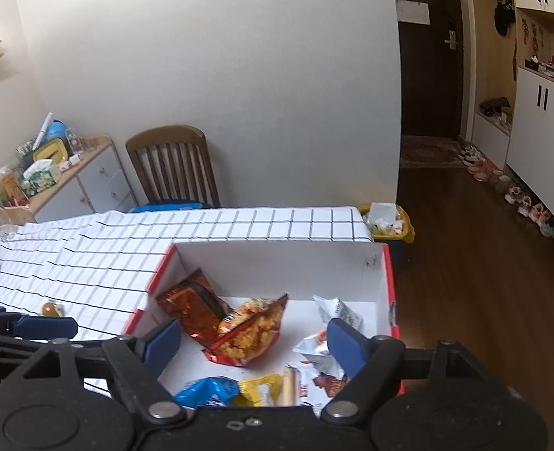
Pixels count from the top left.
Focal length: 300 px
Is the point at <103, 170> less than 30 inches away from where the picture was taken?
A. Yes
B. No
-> B
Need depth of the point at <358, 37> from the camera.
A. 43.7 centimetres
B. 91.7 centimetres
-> B
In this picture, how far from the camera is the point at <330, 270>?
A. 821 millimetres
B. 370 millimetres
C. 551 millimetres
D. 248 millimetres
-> B
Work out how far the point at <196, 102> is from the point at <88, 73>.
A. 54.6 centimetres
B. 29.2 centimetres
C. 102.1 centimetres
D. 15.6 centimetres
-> A
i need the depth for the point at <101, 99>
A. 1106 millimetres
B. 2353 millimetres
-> A
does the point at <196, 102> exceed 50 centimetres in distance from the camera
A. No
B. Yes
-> B
